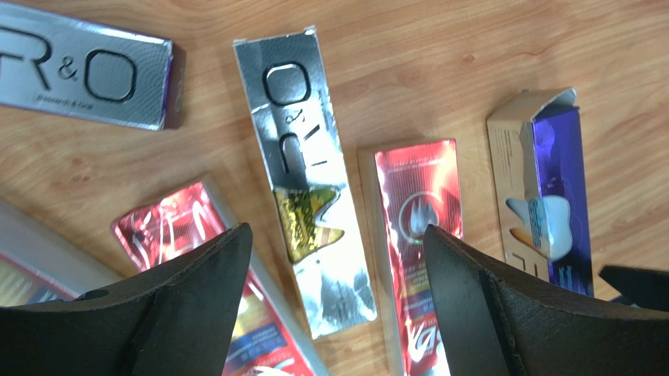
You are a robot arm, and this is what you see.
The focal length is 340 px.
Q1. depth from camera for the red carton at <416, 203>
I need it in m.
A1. 0.220 m

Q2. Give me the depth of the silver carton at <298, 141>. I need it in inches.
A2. 7.7 in

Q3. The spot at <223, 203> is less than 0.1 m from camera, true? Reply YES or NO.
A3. NO

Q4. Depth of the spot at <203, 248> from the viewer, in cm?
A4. 11.0 cm

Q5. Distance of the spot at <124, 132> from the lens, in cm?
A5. 21.1 cm

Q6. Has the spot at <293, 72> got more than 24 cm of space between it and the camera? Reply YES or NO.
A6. NO

